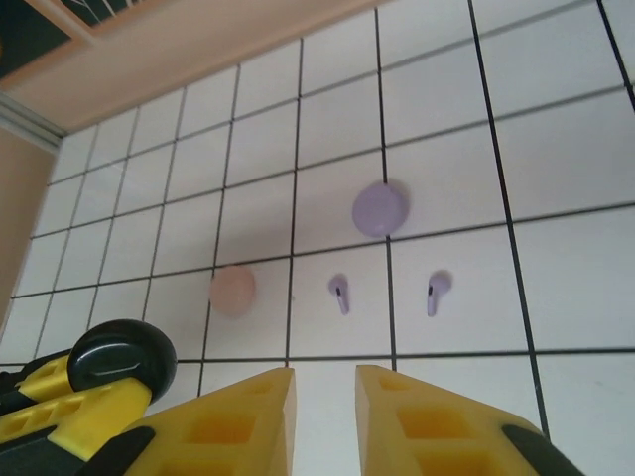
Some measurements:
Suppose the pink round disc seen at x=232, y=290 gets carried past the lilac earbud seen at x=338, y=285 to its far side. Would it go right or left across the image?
right
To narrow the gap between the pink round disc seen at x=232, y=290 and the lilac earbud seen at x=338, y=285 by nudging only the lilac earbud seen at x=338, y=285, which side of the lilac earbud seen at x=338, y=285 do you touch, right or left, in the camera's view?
right
